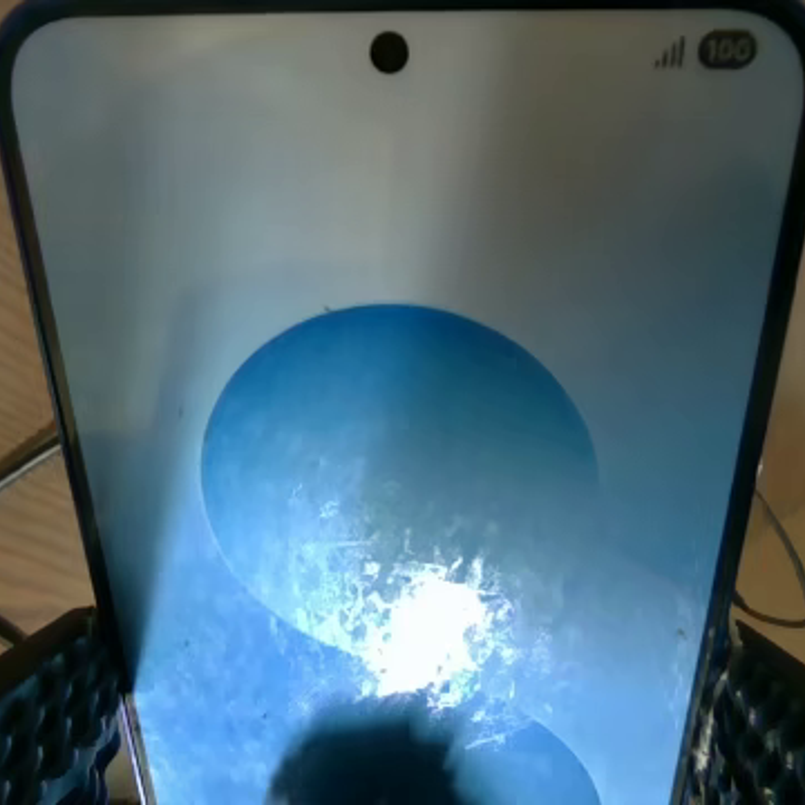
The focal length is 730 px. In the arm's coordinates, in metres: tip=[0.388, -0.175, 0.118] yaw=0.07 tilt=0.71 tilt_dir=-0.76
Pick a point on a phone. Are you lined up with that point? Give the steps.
Phone: pixel (412, 226)
Going straight down, the gripper lands at: (407, 660)
Gap right in the picture ≈ 0.015 m
Gap up in the picture ≈ 0.046 m
Picture right, in the arm's axes = (cos(yaw), sin(yaw)) = (cos(0.07), sin(0.07)) = (0.998, 0.070)
Picture up, in the arm's axes = (-sin(yaw), cos(yaw)) = (-0.070, 0.998)
Move = gap right · picture right + gap up · picture up = 0.015 · (0.998, 0.070) + 0.046 · (-0.070, 0.998) = (0.012, 0.047) m
New position = tip + move = (0.388, -0.175) + (0.012, 0.047) = (0.400, -0.128) m
Distance to move = √(0.012² + 0.047²) = 0.049 m
Lined up (within 0.02 m)? 0.049 ≥ 0.02, so no
